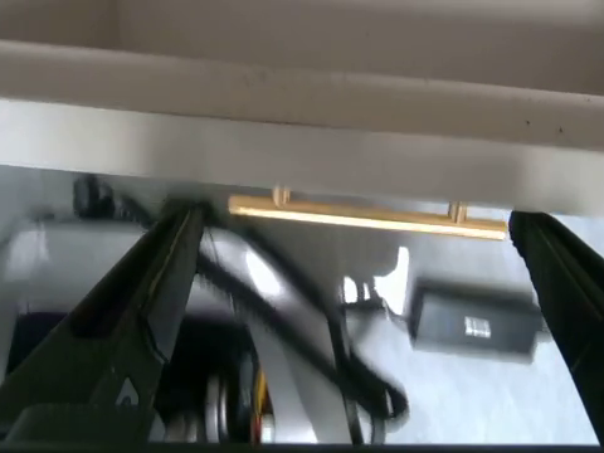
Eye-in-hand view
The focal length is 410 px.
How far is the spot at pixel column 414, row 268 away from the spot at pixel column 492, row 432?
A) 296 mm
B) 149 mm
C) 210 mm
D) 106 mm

A

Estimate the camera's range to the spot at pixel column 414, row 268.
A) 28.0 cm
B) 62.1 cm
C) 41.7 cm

B

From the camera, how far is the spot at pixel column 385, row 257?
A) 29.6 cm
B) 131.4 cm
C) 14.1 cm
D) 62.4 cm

D

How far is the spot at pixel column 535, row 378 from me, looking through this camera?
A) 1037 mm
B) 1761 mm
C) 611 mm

C

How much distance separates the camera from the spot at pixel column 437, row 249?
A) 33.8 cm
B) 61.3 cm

B

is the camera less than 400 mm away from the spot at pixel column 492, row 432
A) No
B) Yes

A

